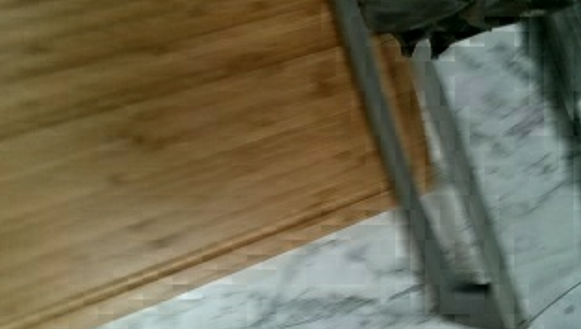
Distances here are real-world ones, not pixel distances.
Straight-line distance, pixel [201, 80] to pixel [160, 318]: 6.7 inches.
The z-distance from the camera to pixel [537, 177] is 19.4 inches.
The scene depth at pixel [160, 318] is 16.0 inches.
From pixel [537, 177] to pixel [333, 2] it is 9.2 inches.
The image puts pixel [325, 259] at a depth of 17.3 inches.
